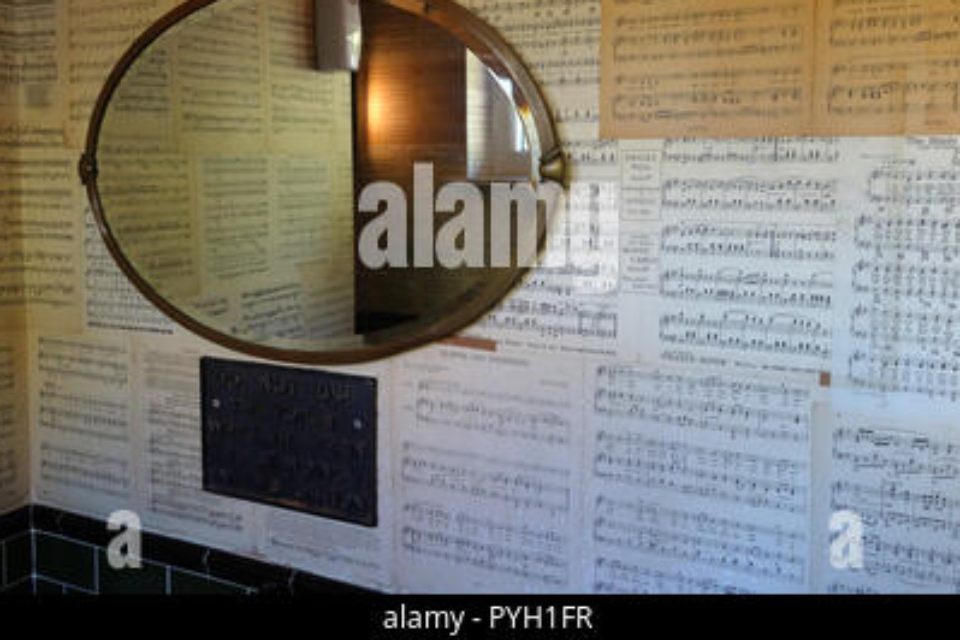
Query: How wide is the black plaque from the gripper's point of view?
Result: 0.26 meters
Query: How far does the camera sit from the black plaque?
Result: 1.69 meters
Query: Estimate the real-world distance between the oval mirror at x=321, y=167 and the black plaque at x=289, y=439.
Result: 0.39 meters
